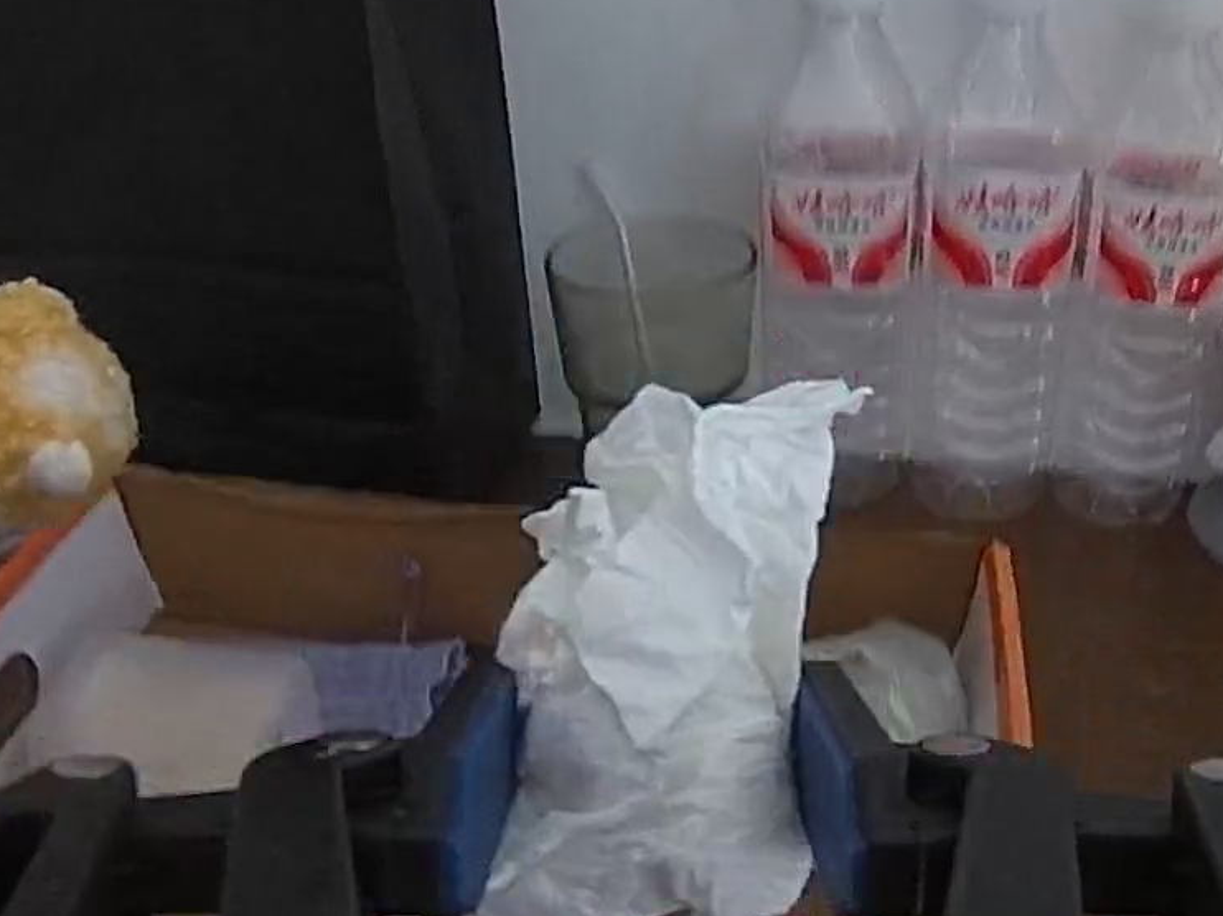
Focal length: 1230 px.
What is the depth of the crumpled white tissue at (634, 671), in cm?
12.6
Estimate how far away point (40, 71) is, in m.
0.426
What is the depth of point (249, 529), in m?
0.419
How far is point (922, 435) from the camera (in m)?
0.481
